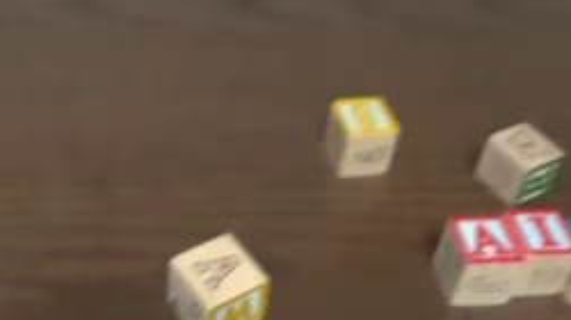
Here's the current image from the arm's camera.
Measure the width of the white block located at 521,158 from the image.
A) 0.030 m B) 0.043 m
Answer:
B
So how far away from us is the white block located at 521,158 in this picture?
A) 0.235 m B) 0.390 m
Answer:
B
